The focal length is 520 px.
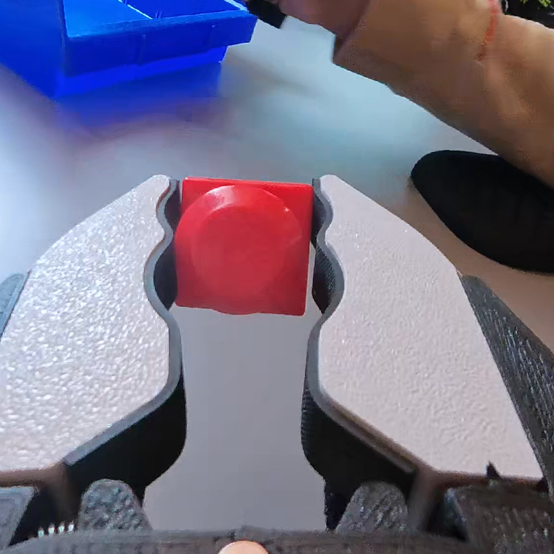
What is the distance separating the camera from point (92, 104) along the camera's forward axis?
0.344 meters

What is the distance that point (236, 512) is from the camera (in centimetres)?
18.6

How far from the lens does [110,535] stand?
55 mm

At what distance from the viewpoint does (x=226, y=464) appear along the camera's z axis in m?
0.197

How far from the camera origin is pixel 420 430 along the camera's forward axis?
0.072 metres

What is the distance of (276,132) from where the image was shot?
398 millimetres
